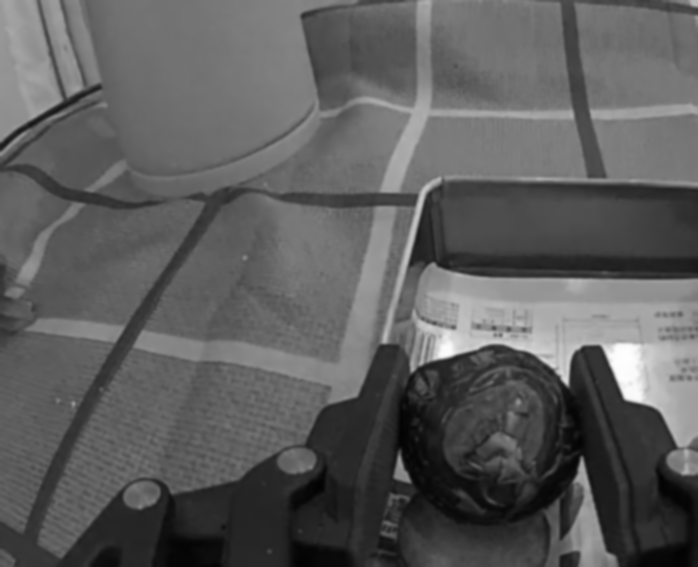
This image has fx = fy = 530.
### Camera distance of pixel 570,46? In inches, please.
~12.3 in.

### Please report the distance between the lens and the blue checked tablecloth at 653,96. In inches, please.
~11.2 in.

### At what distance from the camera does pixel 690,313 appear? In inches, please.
~6.7 in.

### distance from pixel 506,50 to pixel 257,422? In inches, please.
~11.2 in.

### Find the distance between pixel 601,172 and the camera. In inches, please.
~9.8 in.

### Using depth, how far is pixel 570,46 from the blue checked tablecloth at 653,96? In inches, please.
~2.7 in.

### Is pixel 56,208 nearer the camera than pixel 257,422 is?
No.

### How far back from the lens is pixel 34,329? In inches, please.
~9.2 in.

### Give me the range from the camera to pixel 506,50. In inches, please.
~12.7 in.

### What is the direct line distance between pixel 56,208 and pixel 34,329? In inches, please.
~3.9 in.

